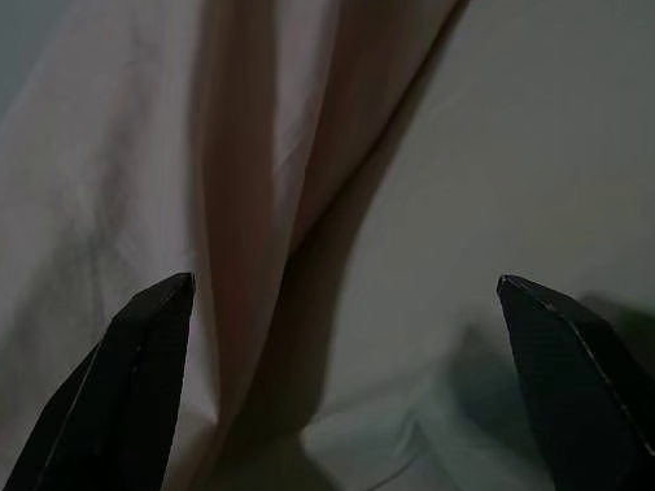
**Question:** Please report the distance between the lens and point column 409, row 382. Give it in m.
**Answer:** ~0.162 metres

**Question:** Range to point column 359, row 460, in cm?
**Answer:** ~16.8 centimetres

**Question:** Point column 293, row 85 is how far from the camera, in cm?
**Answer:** ~17.6 centimetres

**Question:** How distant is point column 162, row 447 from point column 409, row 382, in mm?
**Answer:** ~90 millimetres

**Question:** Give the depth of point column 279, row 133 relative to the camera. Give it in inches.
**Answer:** ~6.9 inches

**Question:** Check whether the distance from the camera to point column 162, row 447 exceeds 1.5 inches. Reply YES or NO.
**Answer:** YES

